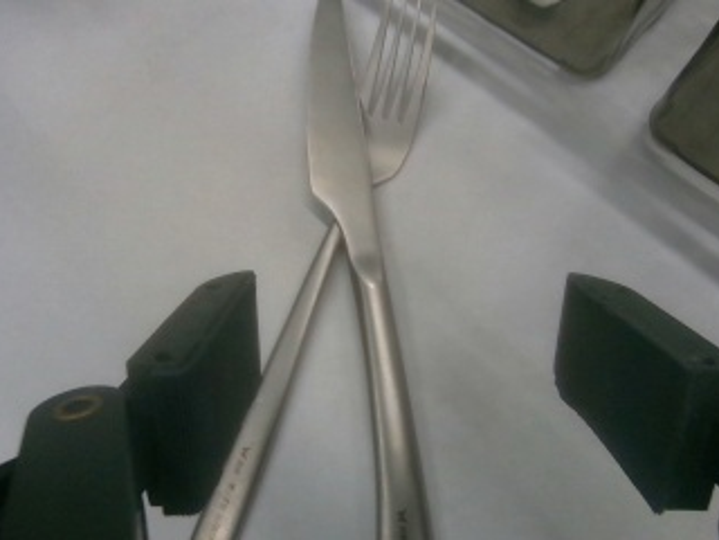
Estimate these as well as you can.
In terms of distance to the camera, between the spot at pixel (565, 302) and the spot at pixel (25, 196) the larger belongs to the spot at pixel (25, 196).
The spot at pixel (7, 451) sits 162mm from the camera.
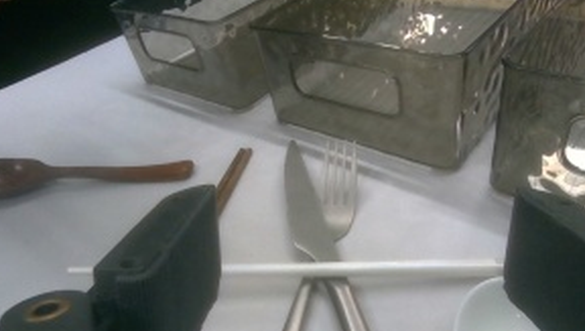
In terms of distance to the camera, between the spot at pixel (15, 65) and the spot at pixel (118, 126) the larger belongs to the spot at pixel (15, 65).
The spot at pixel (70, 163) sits 359mm from the camera.
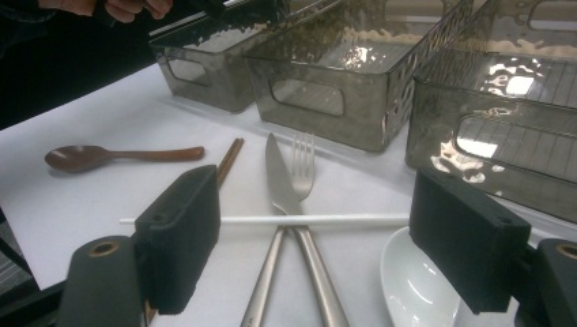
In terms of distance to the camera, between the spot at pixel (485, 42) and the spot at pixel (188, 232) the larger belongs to the spot at pixel (485, 42).
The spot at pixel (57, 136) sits 392mm from the camera.
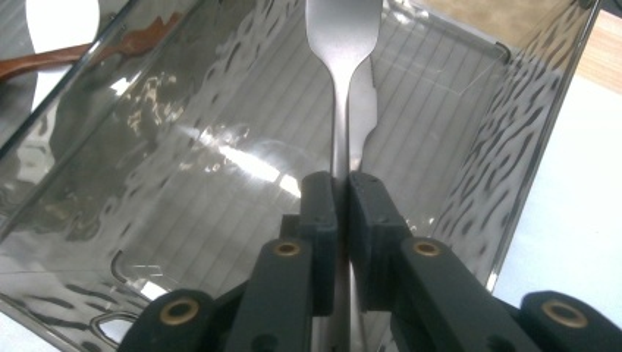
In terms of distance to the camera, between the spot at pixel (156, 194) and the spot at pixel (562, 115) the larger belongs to the spot at pixel (562, 115).
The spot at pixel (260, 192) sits 190mm from the camera.
